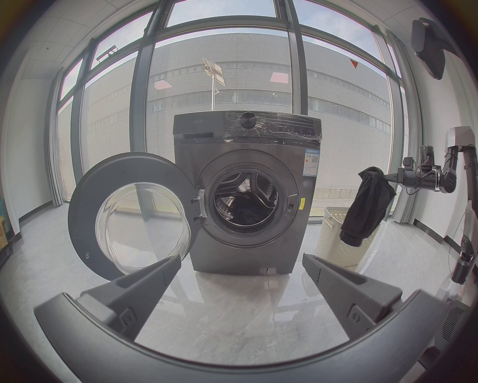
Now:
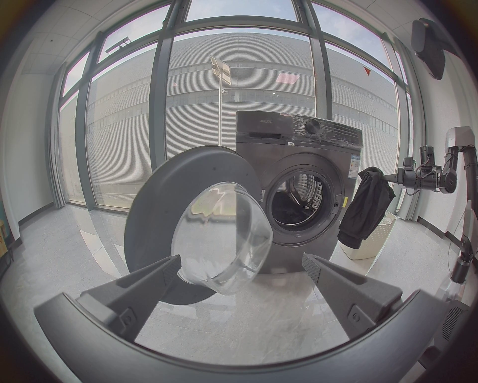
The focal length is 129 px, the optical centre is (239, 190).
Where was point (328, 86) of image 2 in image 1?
[304, 79]
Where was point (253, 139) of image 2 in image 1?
[188, 139]
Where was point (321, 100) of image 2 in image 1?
[297, 95]
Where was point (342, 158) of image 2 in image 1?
[293, 153]
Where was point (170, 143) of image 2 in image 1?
[150, 145]
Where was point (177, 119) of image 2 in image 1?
[156, 122]
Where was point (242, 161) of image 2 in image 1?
[160, 163]
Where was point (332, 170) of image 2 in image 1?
[280, 167]
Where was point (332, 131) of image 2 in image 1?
[276, 123]
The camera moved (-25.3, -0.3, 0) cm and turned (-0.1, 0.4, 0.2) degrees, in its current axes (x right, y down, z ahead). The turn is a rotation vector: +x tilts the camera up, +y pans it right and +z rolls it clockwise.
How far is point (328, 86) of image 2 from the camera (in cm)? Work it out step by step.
In image 1: (304, 79)
Lens distortion: too large to triangulate
Estimated depth ≈ 76.9 cm
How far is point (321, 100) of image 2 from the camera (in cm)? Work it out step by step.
In image 1: (297, 95)
Lens distortion: too large to triangulate
Estimated depth ≈ 87.2 cm
